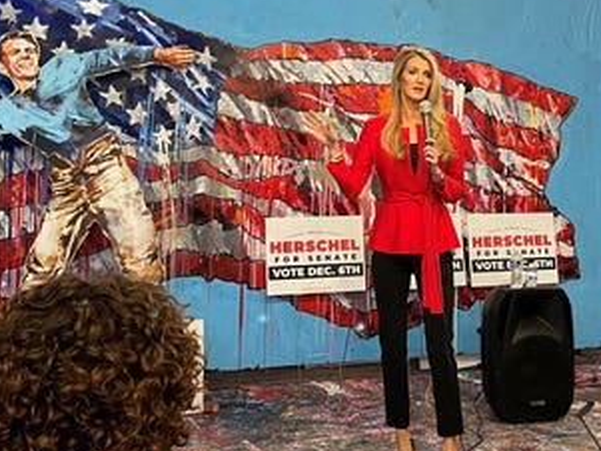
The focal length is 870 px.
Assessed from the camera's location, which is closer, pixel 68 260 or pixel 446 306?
pixel 446 306

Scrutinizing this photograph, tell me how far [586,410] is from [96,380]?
3.69m

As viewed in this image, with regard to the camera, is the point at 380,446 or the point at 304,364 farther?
the point at 304,364

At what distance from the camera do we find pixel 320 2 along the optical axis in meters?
5.05

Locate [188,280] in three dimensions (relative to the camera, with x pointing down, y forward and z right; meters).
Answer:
(0.31, 4.92, -0.62)

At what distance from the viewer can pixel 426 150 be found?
3228 mm

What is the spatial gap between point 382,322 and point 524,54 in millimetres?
2767

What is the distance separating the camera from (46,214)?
4.65 meters

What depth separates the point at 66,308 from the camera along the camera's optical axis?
1.01m

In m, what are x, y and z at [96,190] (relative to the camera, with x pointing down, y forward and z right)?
(-0.18, 4.69, -1.07)

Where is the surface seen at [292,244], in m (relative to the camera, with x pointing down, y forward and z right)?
(0.11, 4.89, -0.04)

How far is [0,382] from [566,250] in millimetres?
4934

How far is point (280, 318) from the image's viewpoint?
503 cm

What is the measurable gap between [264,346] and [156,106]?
1.47 metres

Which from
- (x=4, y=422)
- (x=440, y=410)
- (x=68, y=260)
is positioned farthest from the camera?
(x=68, y=260)

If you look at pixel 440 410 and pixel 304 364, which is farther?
pixel 304 364

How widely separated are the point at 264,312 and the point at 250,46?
4.95 ft

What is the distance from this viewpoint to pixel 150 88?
4.81m

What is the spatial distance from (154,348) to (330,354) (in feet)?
13.6

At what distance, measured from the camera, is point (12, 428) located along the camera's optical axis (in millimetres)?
971

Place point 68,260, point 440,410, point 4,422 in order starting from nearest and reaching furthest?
1. point 4,422
2. point 440,410
3. point 68,260

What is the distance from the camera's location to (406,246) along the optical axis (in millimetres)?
3223

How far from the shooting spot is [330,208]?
511 cm
